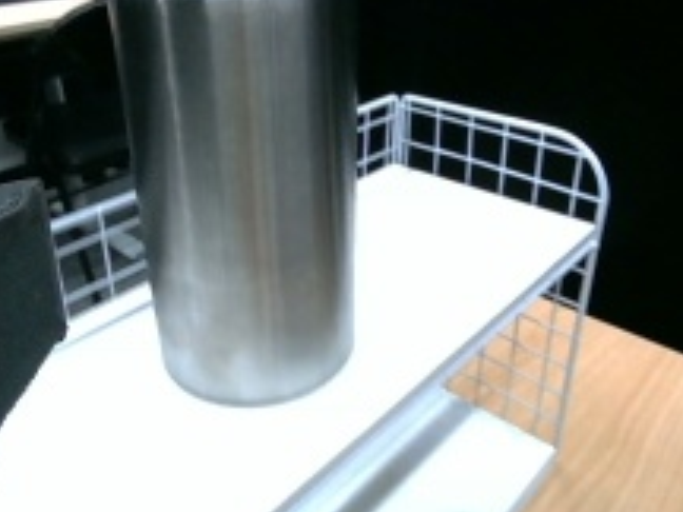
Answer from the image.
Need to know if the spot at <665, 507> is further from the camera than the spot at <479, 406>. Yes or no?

No

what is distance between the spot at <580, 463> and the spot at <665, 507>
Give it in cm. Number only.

6.3

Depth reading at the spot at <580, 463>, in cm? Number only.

51.9

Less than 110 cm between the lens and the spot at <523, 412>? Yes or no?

Yes

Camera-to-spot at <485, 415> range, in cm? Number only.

54.1

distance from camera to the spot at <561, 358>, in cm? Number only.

61.7

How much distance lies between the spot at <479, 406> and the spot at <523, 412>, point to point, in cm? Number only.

3.5

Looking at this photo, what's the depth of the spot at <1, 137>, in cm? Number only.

190.0

